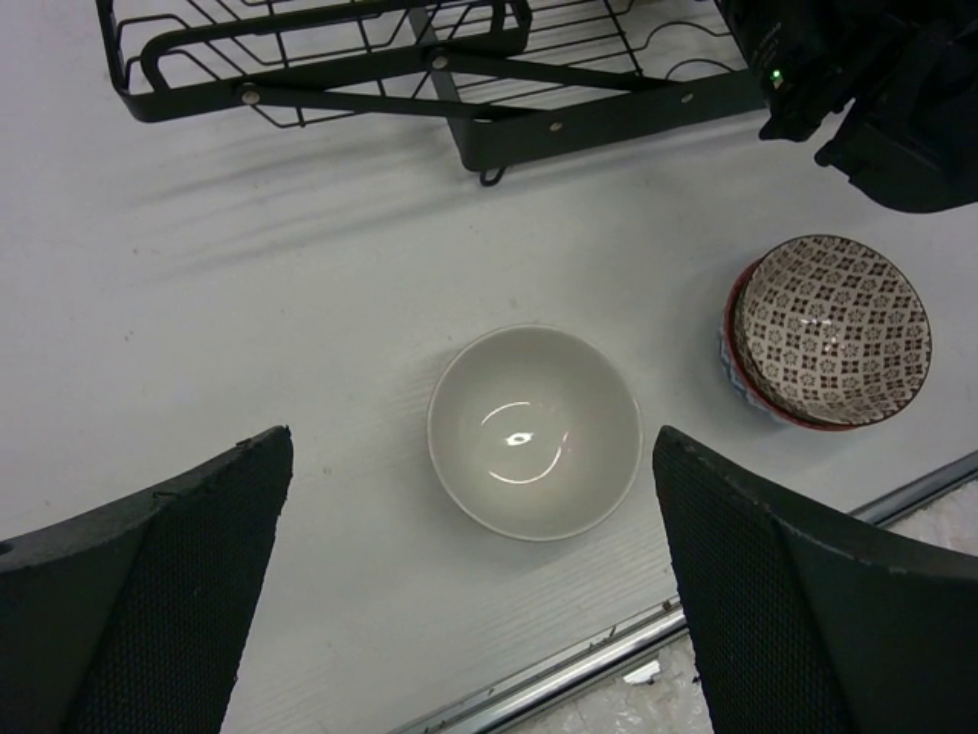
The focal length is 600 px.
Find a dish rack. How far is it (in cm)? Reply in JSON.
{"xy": [575, 72], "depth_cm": 35.3}
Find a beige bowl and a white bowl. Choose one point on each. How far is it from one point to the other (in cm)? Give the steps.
Beige bowl: pixel (830, 321), depth ≈ 37.5 cm
White bowl: pixel (535, 421), depth ≈ 38.5 cm
Difference in the image plane ≈ 19.7 cm
Depth difference = 38.5 - 37.5 = 1.0 cm
Total distance = sqrt(difference in the image plane^2 + depth difference^2) = sqrt(19.7^2 + 1.0^2) = 19.7 cm
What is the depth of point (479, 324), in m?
0.399
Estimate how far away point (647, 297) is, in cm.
41.9
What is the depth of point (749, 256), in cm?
43.9
